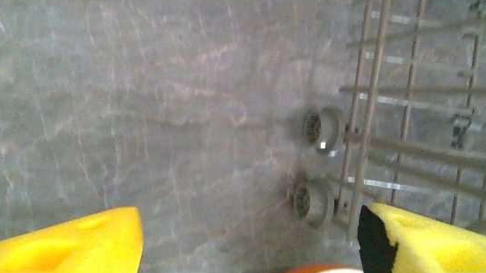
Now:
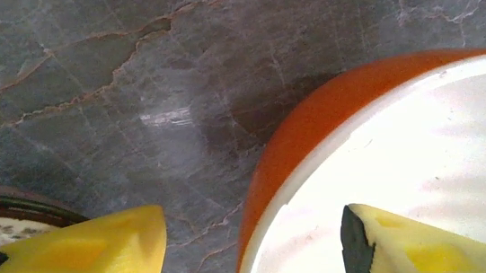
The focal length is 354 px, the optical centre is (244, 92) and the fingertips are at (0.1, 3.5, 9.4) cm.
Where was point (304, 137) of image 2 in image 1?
out of view
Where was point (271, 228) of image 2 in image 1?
out of view
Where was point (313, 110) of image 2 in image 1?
out of view
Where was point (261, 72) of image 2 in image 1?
[259, 260]
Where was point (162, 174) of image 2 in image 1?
out of view
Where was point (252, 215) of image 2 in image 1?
out of view
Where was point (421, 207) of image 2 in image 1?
out of view
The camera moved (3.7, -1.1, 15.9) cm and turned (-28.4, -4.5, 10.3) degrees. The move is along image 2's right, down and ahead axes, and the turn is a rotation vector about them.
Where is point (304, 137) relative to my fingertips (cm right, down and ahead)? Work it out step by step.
Same point in image 1: out of view, so can't triangulate
Estimated depth ≈ 8.2 cm
Right of the camera = (x - centre x) · depth / focal length = (304 - 244) · 8.2 / 354 = 1.4 cm
Down from the camera = (y - centre y) · depth / focal length = (137 - 92) · 8.2 / 354 = 1.0 cm
Offset = (right, down, depth) - fingertips = (1.4, 1.0, 8.2) - (0.1, 3.5, 9.4) = (1.3, -2.5, -1.2) cm
Would the fingertips close on that exact spot? no
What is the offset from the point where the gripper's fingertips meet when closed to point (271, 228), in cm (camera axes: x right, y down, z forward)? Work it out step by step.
Same point in image 1: out of view, so can't triangulate
Estimated depth ≈ 8.0 cm
Right of the camera = (x - centre x) · depth / focal length = (271 - 244) · 8.0 / 354 = 0.6 cm
Down from the camera = (y - centre y) · depth / focal length = (228 - 92) · 8.0 / 354 = 3.1 cm
Offset = (right, down, depth) - fingertips = (0.6, 3.1, 8.0) - (0.1, 3.5, 9.4) = (0.5, -0.4, -1.4) cm
Would the fingertips close on that exact spot? yes
